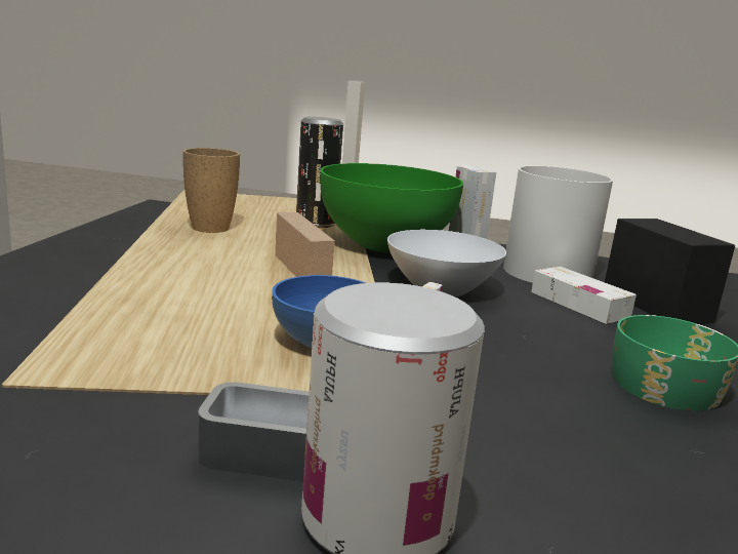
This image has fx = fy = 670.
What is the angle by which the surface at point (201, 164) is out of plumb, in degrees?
1
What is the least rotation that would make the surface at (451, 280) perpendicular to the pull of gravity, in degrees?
54
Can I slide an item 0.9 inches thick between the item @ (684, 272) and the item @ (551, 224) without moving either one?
no
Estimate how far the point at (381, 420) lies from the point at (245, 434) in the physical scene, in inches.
4.1
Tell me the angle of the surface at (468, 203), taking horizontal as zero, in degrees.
90
